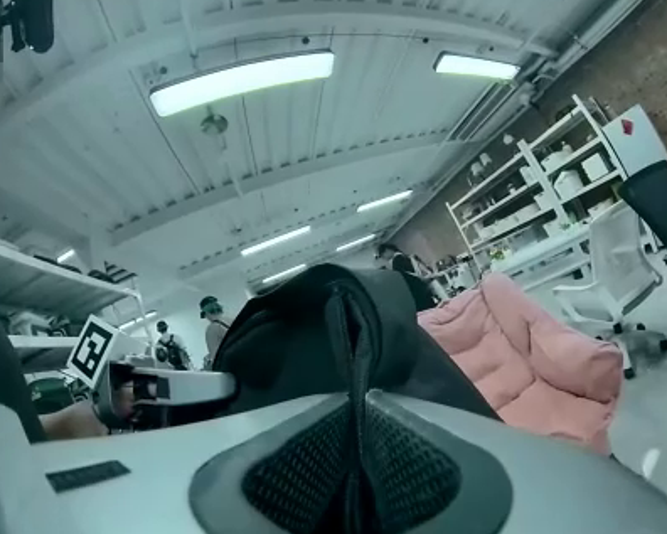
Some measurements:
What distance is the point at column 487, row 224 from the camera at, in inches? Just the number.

163.4

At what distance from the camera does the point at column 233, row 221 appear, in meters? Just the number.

3.943

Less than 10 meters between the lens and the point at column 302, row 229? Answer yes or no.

yes

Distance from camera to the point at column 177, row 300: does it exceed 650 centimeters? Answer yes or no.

no

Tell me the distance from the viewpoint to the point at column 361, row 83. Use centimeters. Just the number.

225.7

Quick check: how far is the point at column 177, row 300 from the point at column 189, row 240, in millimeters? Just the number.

1974

